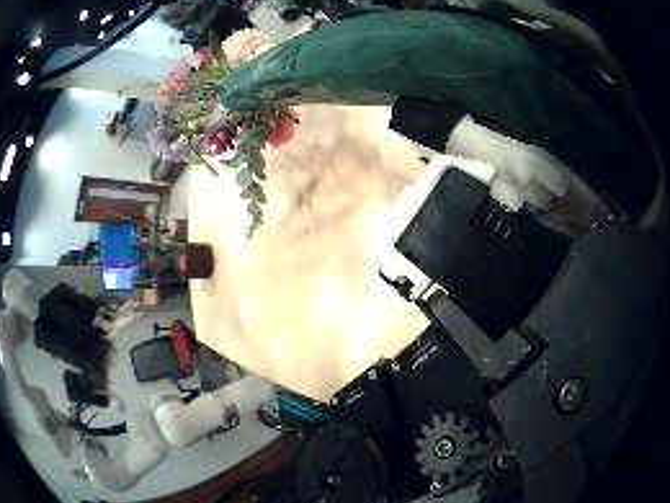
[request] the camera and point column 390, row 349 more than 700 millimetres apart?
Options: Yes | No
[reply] No
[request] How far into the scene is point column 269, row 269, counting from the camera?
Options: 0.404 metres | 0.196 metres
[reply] 0.404 metres
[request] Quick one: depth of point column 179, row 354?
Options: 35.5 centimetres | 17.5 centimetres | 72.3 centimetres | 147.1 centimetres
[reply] 147.1 centimetres
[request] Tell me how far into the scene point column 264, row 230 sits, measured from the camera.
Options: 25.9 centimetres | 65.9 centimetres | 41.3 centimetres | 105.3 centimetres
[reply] 41.3 centimetres
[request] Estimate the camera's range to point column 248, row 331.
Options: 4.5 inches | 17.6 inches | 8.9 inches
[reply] 17.6 inches
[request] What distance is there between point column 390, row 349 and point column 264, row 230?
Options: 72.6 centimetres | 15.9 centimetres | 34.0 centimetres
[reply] 34.0 centimetres
